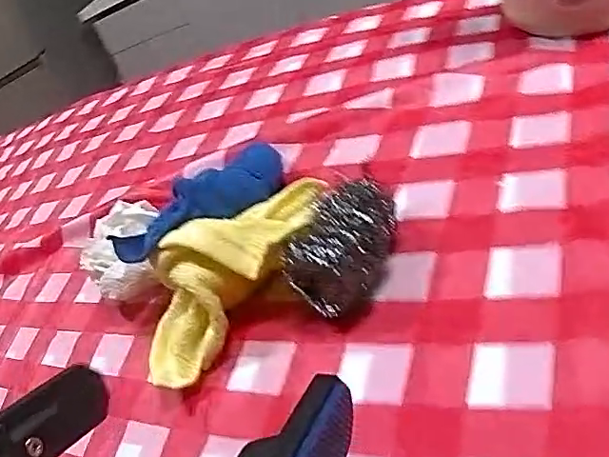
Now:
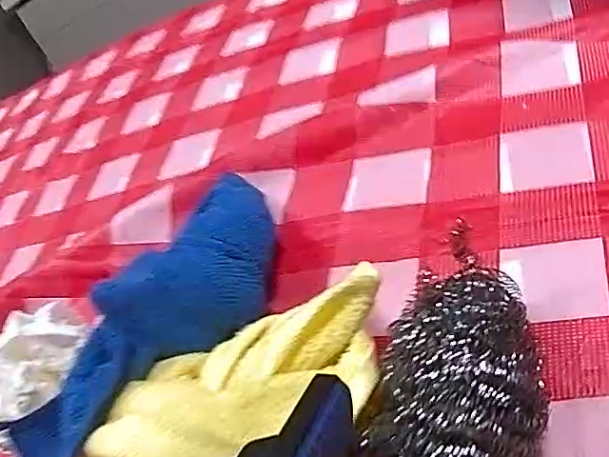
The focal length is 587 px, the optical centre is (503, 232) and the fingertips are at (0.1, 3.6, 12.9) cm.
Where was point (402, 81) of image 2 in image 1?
[374, 94]
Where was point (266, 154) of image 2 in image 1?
[285, 134]
